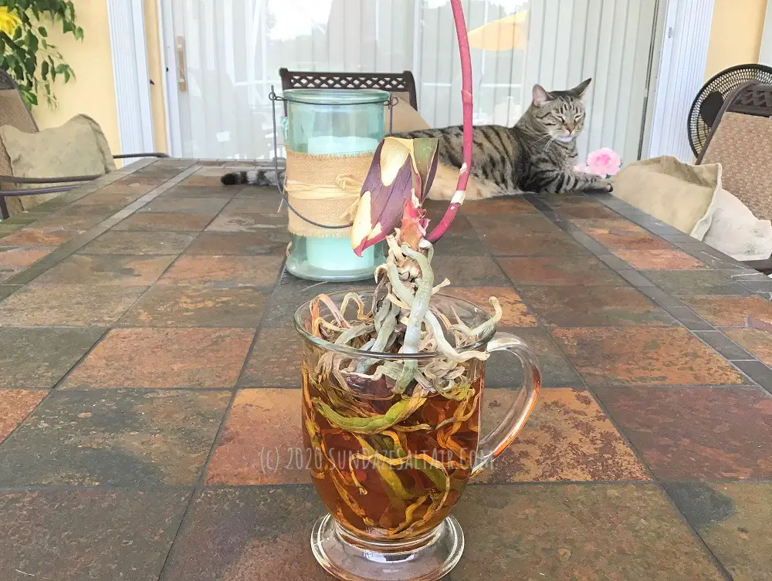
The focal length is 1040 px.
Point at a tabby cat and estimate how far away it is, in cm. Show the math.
Location: (503, 153)
Edge pixels: (225, 184), (574, 143)
Size in the image = sqrt((574 - 225)^2 + (184 - 143)^2) = 351 px
Physical size: about 69.1 cm
Depth = focal length * physical size / size in the image = 1040 * 69.1 / 351 = 204.7 cm
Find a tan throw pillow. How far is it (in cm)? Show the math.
Location: (670, 191)
Edge pixels: (614, 176), (709, 202)
Size in the image = sqrt((709 - 614)^2 + (202 - 176)^2) = 98 px
Physical size: about 17.3 cm
Depth = focal length * physical size / size in the image = 1040 * 17.3 / 98 = 183.6 cm
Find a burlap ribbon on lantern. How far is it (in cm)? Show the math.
Location: (324, 191)
Edge pixels: (302, 235), (342, 155)
Size in the image = sqrt((342 - 302)^2 + (235 - 155)^2) = 89 px
Physical size: about 11.0 cm
Depth = focal length * physical size / size in the image = 1040 * 11.0 / 89 = 128.5 cm
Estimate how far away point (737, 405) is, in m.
1.035
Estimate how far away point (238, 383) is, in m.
1.068
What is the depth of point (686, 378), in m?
1.079
